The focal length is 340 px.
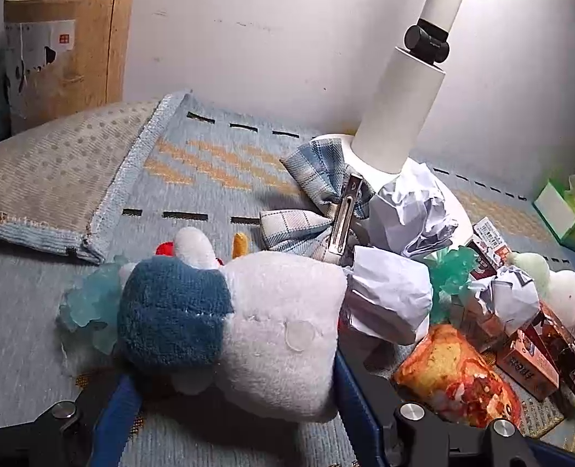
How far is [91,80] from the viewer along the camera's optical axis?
17.4cm

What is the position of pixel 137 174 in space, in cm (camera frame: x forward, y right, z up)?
(19.4, -9.3, 3.8)

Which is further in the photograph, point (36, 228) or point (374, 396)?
point (36, 228)

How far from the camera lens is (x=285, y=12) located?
24.4cm

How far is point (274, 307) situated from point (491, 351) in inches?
6.97

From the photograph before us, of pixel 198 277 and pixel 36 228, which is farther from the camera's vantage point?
pixel 36 228

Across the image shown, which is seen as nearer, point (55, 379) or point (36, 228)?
point (55, 379)

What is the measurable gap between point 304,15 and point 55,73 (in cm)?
20.3

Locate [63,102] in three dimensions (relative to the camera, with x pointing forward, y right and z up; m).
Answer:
(0.168, -0.138, 0.087)

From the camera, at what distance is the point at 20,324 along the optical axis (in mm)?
109

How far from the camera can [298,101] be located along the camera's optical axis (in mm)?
305

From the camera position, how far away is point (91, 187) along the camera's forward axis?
0.542 ft

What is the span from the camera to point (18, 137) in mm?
145

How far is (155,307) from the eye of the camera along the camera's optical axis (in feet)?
0.284

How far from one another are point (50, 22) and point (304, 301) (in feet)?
0.667

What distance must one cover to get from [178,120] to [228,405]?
0.225m

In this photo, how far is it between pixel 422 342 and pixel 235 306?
0.107m

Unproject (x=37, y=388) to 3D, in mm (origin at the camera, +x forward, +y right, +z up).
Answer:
(94, -96, -60)

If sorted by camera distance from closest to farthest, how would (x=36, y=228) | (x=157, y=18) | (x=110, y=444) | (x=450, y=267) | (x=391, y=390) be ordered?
(x=110, y=444)
(x=391, y=390)
(x=36, y=228)
(x=450, y=267)
(x=157, y=18)

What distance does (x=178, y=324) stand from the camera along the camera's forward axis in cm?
8.7

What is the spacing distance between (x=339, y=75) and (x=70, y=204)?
0.256m

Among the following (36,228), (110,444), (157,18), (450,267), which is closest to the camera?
(110,444)

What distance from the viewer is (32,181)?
14.2cm
